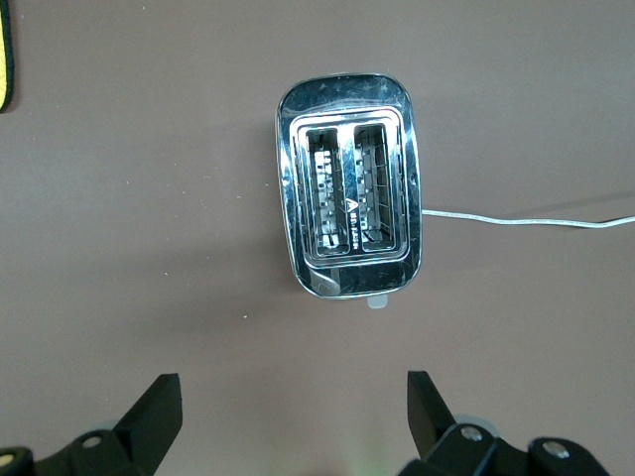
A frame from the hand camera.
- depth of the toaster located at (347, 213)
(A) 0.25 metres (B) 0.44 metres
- (B) 0.44 metres
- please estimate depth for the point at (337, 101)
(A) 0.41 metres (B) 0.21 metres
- (A) 0.41 metres
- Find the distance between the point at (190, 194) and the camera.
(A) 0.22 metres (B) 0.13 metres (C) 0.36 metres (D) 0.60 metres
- (D) 0.60 metres
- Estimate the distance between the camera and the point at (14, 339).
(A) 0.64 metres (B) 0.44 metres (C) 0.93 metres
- (A) 0.64 metres
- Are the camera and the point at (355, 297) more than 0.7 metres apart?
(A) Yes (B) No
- (B) No
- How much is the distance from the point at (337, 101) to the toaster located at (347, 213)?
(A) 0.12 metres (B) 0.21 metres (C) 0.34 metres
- (A) 0.12 metres
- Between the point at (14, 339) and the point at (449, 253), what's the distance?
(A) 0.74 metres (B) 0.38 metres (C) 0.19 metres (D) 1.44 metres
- (A) 0.74 metres
